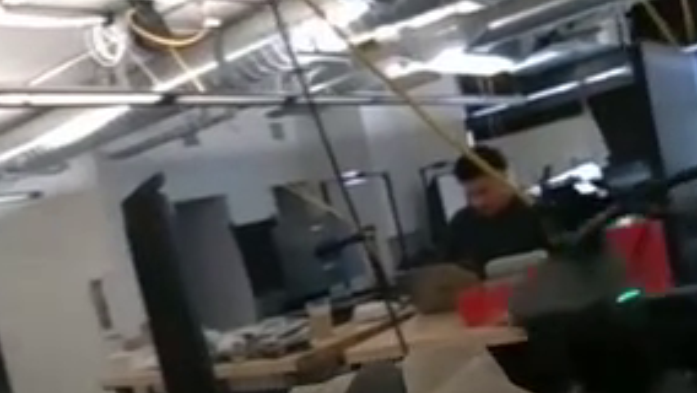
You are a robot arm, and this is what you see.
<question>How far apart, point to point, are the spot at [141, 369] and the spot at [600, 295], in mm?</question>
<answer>2769 mm</answer>
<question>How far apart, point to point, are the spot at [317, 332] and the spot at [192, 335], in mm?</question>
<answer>975 mm</answer>
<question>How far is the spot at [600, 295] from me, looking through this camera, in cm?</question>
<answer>39.1 cm</answer>
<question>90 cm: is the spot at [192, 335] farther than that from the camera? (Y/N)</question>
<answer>Y</answer>
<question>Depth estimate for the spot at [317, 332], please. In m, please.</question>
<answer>2.805 m</answer>
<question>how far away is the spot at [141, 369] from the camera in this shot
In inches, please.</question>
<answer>115.7 in</answer>
